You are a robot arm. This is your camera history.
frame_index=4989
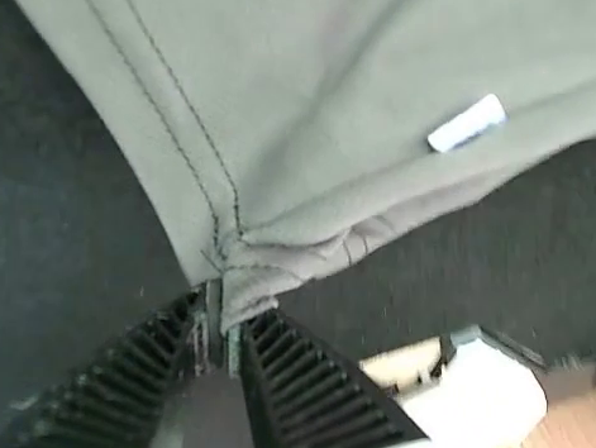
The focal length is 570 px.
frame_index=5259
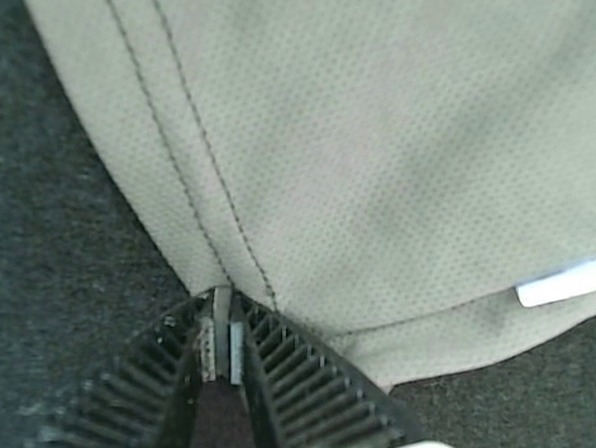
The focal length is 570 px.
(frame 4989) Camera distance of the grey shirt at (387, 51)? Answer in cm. 14.5 cm
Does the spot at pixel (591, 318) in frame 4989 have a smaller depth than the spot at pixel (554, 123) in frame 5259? no
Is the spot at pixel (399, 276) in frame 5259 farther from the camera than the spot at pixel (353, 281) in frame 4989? no
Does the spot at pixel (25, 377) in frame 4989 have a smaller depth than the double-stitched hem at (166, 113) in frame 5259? no
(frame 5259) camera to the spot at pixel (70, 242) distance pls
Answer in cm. 14.3 cm
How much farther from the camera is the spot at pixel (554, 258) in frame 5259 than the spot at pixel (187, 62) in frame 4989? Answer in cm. 2.6 cm
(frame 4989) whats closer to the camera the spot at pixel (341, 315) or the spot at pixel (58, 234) the spot at pixel (58, 234)
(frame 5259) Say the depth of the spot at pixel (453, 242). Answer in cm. 16.1 cm
